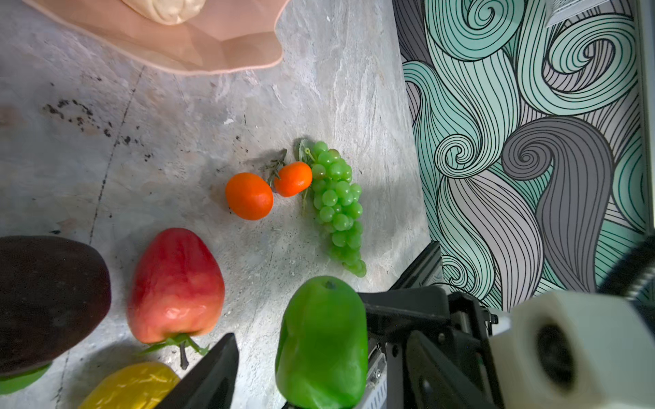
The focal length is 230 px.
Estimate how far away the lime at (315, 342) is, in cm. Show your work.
True size: about 4.1 cm
Opposite edges: (278, 342), (367, 342)
Size in pixels = 367 - 278 = 89 px
Distance = focal length * true size / size in pixels = 230 * 4.1 / 89 = 10.6 cm
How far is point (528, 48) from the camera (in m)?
0.506
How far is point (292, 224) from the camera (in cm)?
27.9
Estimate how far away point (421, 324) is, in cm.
13.9
